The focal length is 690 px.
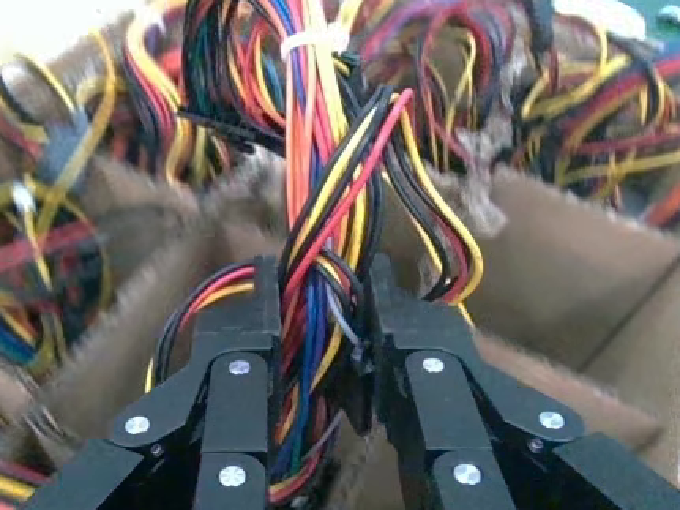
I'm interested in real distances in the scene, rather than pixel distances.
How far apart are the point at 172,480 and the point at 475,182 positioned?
19.7 centimetres

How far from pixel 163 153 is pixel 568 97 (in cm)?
16.6

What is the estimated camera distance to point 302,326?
0.155 m

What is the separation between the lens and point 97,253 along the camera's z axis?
22.5 centimetres

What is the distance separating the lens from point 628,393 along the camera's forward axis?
0.842 feet

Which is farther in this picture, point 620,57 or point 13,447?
point 620,57

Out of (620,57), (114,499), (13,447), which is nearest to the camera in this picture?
(114,499)

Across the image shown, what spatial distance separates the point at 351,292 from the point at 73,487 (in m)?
0.080

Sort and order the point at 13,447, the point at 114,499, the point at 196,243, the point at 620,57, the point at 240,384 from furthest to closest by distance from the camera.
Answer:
the point at 620,57, the point at 196,243, the point at 13,447, the point at 240,384, the point at 114,499

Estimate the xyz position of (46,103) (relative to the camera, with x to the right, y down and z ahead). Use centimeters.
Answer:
(-10.8, -5.6, 24.5)

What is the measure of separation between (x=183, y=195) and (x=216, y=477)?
0.523ft

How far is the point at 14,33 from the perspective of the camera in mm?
267

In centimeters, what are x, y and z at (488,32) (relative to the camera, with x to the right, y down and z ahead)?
(6.5, -9.9, 31.4)

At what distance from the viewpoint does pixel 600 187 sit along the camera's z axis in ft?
1.076

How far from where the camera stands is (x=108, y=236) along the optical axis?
0.230 m

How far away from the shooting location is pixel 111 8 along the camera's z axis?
0.947 ft

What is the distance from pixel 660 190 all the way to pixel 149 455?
0.303 meters

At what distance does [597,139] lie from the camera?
0.980 feet

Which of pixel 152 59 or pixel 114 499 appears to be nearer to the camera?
pixel 114 499

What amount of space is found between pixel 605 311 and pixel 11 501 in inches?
9.77

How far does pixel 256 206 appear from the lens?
0.249m

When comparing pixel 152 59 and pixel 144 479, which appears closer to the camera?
pixel 144 479

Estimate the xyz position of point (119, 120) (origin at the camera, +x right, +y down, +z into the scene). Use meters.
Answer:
(-0.089, -0.054, 0.270)
